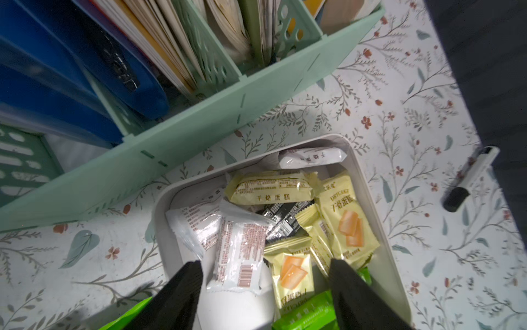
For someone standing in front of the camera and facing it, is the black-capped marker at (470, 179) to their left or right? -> Left
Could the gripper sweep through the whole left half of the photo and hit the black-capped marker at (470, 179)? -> No
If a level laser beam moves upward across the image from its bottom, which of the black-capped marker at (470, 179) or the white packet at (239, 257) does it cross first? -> The white packet
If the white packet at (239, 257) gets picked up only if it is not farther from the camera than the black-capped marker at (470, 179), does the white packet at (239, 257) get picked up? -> Yes
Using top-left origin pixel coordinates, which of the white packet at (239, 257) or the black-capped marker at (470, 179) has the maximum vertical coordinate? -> The white packet
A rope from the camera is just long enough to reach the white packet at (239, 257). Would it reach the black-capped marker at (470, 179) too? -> No
